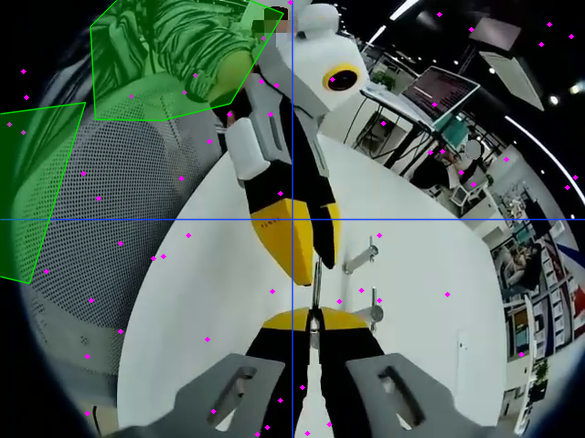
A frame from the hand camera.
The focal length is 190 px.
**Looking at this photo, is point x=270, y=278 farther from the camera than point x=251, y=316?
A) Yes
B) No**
A)

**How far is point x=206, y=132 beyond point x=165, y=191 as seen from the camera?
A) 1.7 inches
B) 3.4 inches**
A)

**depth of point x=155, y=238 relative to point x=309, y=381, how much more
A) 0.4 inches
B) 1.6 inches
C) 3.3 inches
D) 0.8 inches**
B)

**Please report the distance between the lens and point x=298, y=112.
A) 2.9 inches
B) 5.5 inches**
B)

